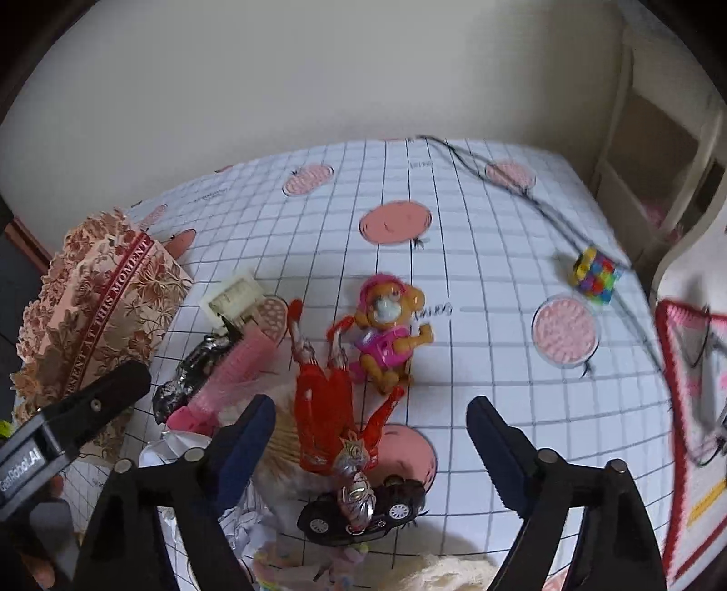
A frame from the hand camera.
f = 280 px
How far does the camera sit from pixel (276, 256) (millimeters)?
268 millimeters, roughly.

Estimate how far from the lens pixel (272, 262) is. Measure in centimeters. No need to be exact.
About 27 centimeters from the camera.

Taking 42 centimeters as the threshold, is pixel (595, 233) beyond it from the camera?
no

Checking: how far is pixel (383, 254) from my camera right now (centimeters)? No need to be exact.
I'd say 24 centimeters.

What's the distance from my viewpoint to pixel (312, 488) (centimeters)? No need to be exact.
Close to 15 centimeters.

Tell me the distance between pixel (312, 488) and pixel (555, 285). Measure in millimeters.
That's roughly 238 millimeters.

